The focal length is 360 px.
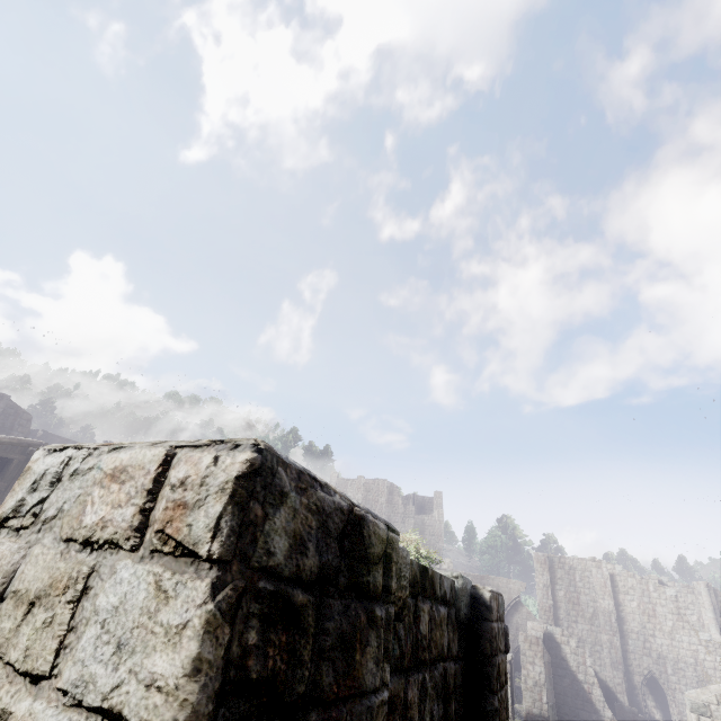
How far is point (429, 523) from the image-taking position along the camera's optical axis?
60.4m

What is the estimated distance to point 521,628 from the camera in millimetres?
34906

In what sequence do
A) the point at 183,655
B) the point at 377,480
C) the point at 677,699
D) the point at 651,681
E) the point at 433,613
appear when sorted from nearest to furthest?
1. the point at 183,655
2. the point at 433,613
3. the point at 677,699
4. the point at 651,681
5. the point at 377,480

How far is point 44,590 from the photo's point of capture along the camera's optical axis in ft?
3.72

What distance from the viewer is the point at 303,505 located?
1.27 meters

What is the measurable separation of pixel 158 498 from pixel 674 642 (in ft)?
150

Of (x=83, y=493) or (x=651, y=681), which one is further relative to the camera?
(x=651, y=681)

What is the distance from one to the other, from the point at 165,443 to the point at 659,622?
45.5m

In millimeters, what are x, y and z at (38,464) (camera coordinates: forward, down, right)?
(1554, 449, -1386)

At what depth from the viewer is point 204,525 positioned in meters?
1.02

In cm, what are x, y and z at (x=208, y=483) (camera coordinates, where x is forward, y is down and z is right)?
(109, 37, -46)

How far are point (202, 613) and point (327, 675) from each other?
2.18 ft

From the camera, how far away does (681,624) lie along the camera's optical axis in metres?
30.3

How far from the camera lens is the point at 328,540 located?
138cm

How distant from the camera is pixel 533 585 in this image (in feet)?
237

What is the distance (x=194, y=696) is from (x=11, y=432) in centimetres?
3685

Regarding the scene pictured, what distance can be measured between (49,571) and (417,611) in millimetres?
2753

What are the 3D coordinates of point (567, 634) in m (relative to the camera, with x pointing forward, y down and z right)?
(25.91, 19.71, 14.86)

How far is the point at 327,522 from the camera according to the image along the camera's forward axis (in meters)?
1.38

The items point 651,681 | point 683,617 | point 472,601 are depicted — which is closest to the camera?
point 472,601

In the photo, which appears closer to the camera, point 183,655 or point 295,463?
point 183,655

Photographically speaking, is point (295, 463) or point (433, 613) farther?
point (433, 613)

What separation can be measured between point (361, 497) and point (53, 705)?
2640 inches
